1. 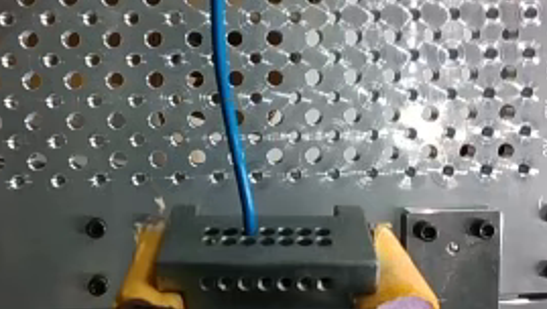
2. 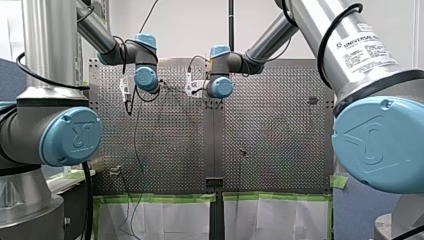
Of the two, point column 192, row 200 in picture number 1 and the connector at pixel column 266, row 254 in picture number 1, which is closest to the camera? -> connector at pixel column 266, row 254 in picture number 1
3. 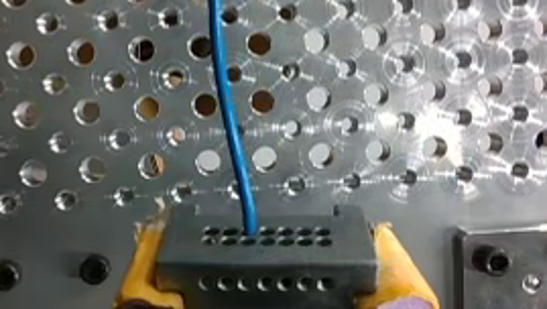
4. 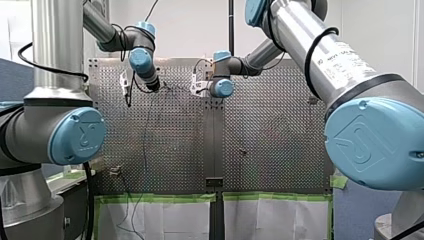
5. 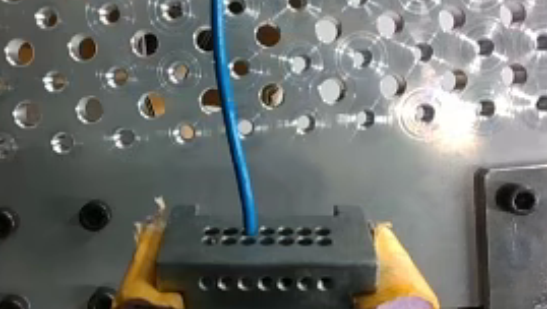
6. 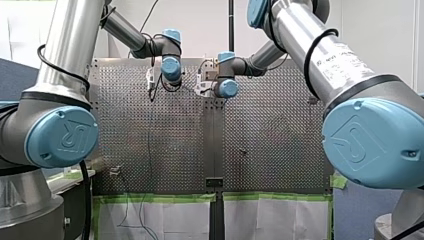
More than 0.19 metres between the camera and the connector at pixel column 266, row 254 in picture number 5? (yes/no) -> no
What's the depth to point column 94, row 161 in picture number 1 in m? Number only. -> 0.306
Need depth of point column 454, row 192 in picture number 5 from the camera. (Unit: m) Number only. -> 0.210
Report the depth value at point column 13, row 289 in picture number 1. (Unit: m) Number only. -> 0.310
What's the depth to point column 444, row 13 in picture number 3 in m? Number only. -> 0.214
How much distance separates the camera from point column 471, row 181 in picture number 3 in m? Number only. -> 0.221
